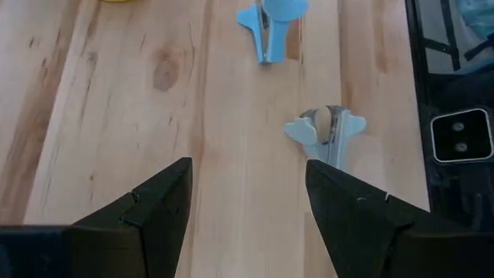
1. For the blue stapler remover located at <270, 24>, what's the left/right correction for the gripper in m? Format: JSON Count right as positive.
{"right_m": 0.023}
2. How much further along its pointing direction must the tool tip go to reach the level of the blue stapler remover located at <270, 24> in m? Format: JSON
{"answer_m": 0.120}
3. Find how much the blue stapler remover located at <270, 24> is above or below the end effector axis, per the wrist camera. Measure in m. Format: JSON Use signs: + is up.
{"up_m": 0.058}
